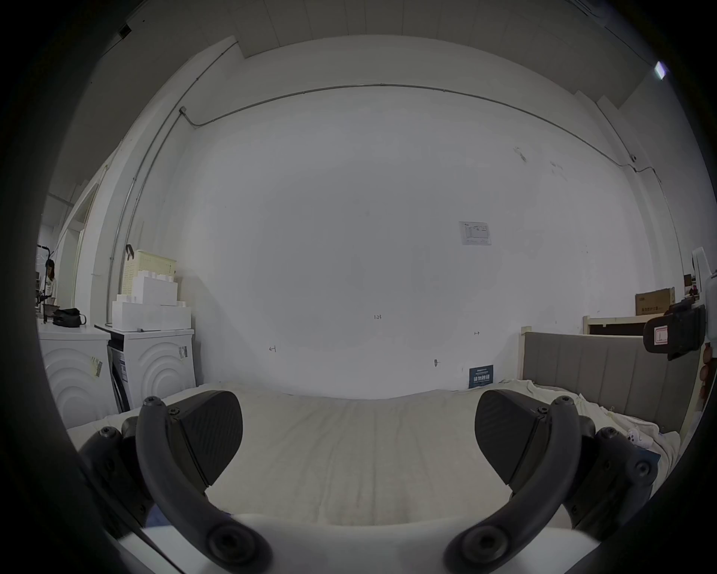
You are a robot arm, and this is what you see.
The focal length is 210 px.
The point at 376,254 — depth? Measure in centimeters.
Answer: Looks like 123.1 cm.
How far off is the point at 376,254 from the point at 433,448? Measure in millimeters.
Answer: approx 1015 mm
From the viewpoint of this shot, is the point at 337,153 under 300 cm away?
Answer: yes
